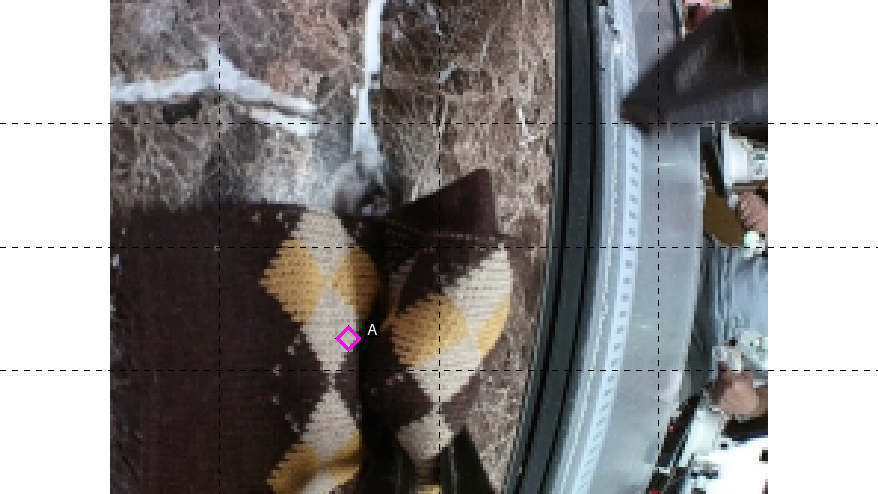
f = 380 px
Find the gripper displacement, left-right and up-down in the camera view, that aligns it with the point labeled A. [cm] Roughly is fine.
Left 2 cm and up 4 cm
